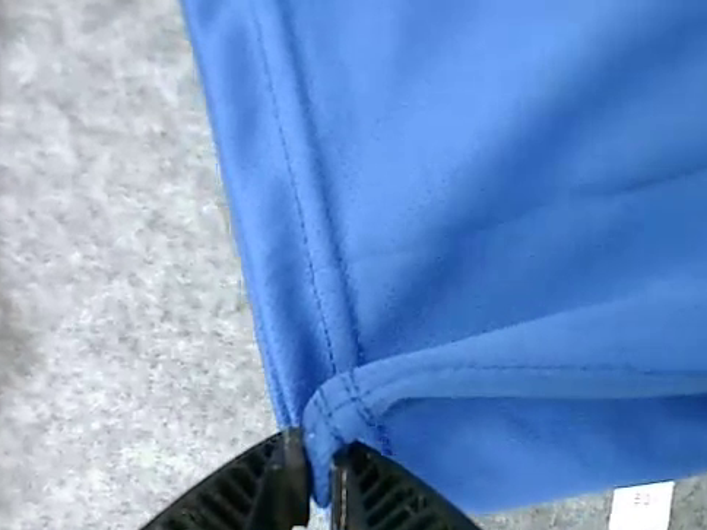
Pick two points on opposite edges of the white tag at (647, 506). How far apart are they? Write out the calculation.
Real size ≈ 1.4 cm
Endpoints: (610, 505), (670, 508)
Apparent size = √((670 - 610)² + (508 - 505)²) = 60 px
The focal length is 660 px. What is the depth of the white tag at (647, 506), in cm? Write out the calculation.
Depth = focal length × real size / apparent size = 660 × 1.4 / 60 = 15.4 cm
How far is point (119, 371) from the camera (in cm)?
16.0
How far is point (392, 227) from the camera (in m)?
0.14
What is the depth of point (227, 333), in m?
0.16
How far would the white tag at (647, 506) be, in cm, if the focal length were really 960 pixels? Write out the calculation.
Depth = focal length × real size / apparent size = 960 × 1.4 / 60 = 22.4 cm
